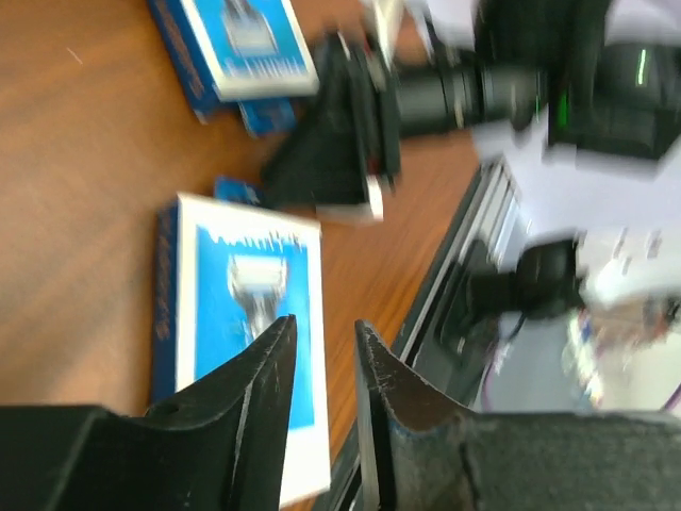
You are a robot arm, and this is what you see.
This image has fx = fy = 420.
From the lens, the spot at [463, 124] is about 27 centimetres away.
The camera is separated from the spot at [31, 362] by 21 centimetres.
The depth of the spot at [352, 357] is 38 centimetres.
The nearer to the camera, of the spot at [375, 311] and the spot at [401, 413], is the spot at [401, 413].
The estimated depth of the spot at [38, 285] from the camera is 21 centimetres.
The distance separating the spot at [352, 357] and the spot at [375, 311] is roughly 6 centimetres.
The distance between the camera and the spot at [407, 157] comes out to 51 centimetres.
